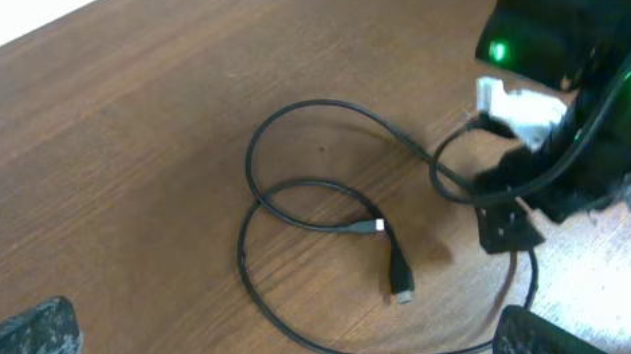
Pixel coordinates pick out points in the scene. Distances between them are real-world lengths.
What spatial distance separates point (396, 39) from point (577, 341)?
51.6 cm

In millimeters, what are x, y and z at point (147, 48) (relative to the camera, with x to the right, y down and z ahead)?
(-199, -151, 502)

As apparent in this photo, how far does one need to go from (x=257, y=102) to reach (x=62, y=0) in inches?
10.58

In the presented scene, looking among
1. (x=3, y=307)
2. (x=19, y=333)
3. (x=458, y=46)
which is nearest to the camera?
(x=19, y=333)

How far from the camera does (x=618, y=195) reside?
1.066ft

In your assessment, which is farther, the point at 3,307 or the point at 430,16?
the point at 430,16

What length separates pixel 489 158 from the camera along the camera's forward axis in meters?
0.485

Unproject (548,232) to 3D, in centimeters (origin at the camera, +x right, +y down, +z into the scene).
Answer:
(23.7, 5.7, 45.5)

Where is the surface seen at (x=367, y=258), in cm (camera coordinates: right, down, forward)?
(4.9, 7.7, 42.1)

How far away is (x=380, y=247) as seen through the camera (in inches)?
16.78

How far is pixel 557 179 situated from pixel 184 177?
0.327m

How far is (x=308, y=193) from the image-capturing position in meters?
0.443

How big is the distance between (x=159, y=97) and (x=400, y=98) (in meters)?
0.274

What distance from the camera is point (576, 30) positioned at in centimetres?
26.0

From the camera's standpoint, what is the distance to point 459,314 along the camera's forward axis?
0.407 m

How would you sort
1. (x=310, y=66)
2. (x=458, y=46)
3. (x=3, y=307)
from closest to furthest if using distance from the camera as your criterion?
(x=3, y=307) → (x=310, y=66) → (x=458, y=46)

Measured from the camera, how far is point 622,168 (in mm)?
295

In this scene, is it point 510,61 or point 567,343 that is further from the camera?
point 510,61

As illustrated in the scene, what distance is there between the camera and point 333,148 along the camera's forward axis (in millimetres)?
470

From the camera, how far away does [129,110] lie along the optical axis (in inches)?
18.22

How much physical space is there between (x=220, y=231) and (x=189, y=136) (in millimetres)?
113

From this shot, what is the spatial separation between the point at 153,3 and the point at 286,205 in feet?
1.050

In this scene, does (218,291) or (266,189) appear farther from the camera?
(266,189)
